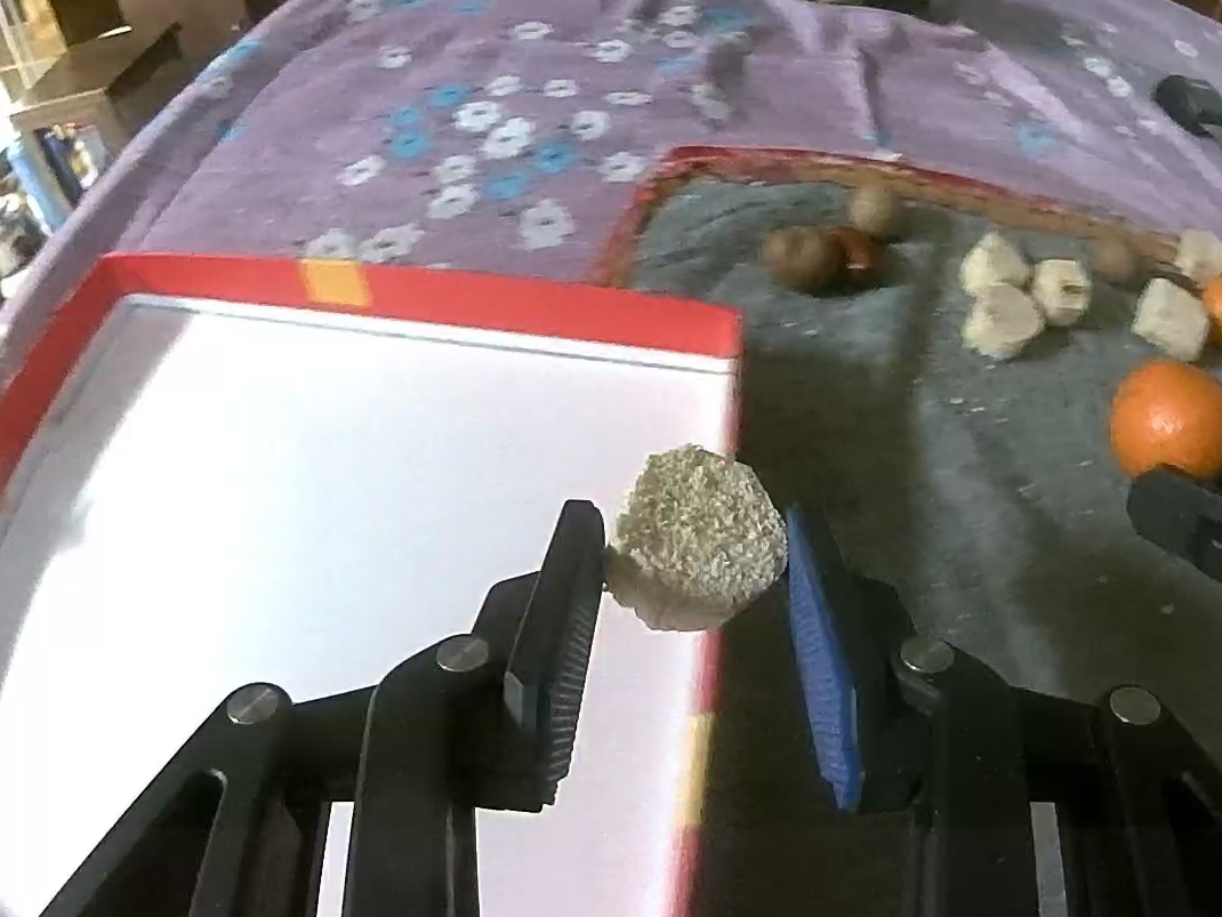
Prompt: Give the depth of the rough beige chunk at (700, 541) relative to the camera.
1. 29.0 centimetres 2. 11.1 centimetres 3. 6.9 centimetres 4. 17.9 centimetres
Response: 2

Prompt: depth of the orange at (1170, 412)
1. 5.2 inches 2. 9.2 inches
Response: 1

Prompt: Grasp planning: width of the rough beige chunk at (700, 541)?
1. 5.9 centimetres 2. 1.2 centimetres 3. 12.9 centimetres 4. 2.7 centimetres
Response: 4

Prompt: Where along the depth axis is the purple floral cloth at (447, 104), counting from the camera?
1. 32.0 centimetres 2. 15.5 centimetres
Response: 1

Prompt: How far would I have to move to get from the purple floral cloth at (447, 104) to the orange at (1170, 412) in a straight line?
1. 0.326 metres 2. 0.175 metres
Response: 1

